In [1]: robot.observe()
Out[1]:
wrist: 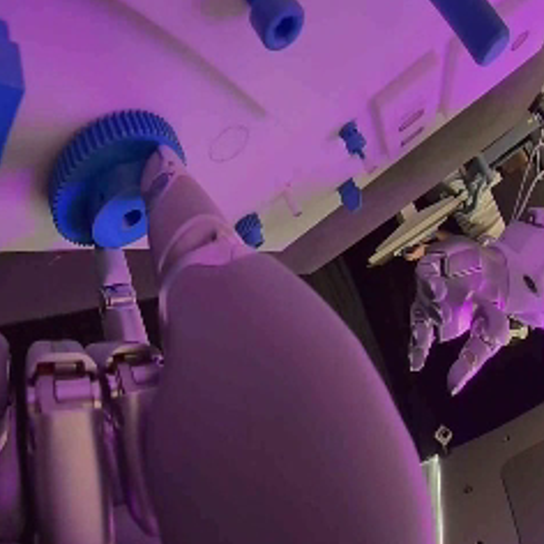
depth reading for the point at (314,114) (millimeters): 174
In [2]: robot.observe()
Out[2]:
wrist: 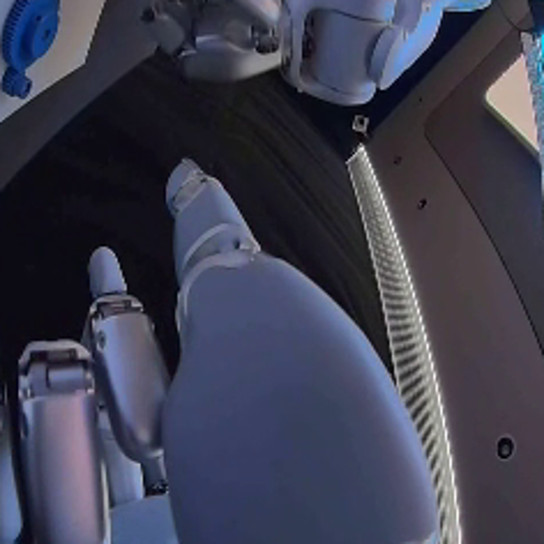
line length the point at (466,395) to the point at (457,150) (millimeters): 1358
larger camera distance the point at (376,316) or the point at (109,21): point at (376,316)
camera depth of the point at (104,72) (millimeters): 420
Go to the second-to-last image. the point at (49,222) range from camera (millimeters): 119
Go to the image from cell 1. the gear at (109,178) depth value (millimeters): 101
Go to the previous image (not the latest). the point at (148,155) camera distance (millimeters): 109
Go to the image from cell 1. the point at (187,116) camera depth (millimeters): 122
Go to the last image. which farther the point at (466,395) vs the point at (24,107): point at (466,395)
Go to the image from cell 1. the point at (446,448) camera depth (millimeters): 2458
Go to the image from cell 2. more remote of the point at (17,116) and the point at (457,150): point at (457,150)
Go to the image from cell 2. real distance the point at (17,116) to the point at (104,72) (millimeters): 231
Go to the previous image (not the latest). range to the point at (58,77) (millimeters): 71
